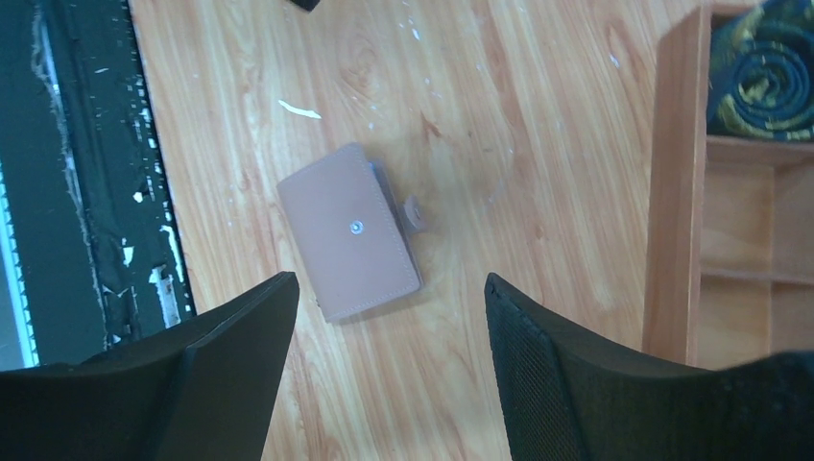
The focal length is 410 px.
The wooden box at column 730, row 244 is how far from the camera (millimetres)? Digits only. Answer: 297
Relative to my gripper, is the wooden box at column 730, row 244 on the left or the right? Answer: right
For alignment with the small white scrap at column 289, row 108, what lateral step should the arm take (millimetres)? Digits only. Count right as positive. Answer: -82
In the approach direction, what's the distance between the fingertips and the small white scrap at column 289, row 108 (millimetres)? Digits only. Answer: 192
